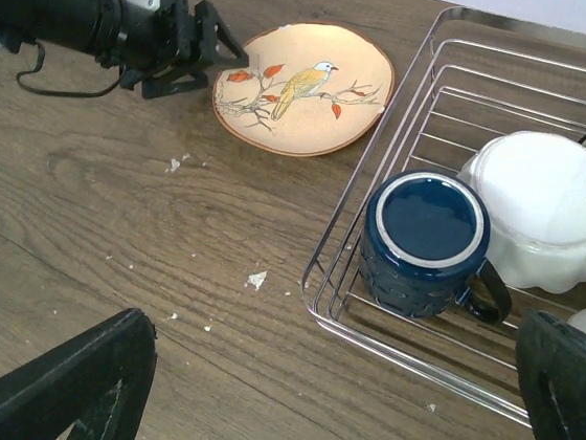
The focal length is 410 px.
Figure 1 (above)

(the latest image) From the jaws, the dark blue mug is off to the right as seen in the photo.
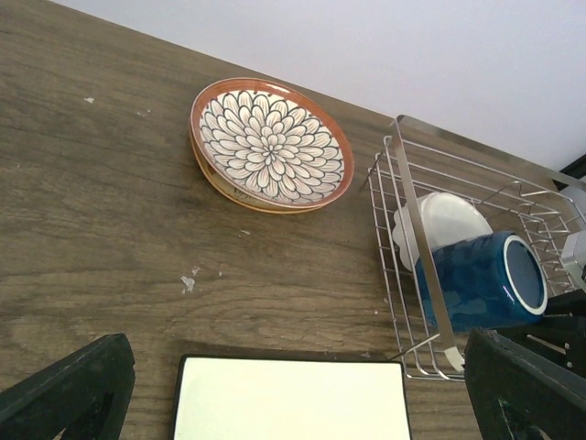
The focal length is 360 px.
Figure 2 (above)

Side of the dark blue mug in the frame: right.
